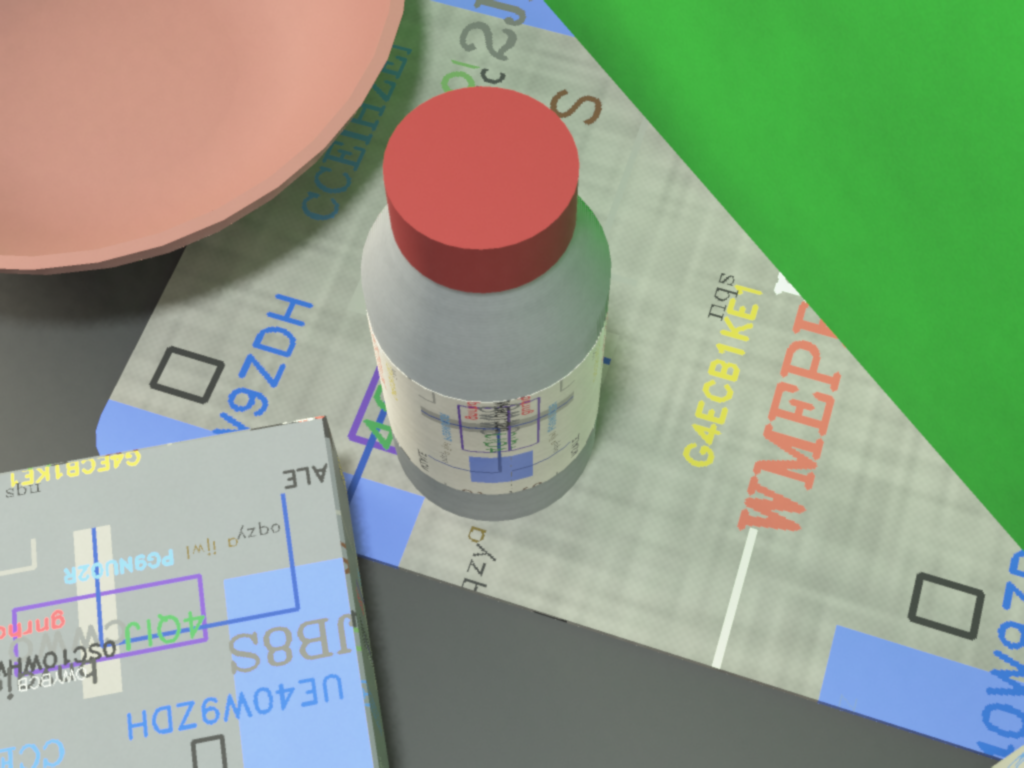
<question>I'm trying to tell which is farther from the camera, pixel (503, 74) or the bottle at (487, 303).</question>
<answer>Pixel (503, 74)</answer>
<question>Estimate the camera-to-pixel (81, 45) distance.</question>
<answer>Around 34.6 cm</answer>
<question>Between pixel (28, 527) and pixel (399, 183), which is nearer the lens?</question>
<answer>Pixel (399, 183)</answer>
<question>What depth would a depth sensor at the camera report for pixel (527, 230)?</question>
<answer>Around 21.3 cm</answer>
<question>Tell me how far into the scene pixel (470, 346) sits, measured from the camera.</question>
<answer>Around 23.1 cm</answer>
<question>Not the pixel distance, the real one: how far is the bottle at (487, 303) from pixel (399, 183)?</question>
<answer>Around 2.4 cm</answer>
